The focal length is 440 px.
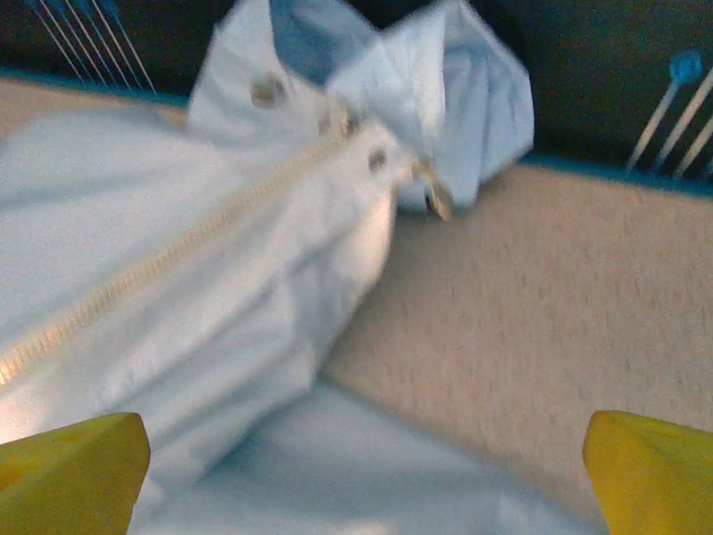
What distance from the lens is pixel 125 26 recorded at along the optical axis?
43.9 cm

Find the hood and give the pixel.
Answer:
(447, 76)

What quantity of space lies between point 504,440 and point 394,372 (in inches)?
3.11

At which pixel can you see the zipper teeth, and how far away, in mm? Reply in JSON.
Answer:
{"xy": [167, 261], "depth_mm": 243}

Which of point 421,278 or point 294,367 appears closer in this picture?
point 294,367

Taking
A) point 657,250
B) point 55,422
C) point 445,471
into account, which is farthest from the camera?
point 657,250

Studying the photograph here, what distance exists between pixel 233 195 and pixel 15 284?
0.531ft

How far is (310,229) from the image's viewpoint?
0.812 ft

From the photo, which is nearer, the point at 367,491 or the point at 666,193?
the point at 367,491

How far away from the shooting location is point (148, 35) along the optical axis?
43.9 cm

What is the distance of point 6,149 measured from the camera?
0.352m

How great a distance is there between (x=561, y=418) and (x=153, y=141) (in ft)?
1.061

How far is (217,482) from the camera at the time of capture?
236 millimetres

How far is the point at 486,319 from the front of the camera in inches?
12.15

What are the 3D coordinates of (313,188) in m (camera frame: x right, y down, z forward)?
(-0.024, -0.045, 0.252)

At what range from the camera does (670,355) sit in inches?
11.07

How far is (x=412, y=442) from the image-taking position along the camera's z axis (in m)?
0.270

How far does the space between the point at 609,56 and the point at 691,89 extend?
0.210 feet

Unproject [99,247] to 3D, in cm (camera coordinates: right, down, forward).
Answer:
(-16.4, -1.3, 28.0)
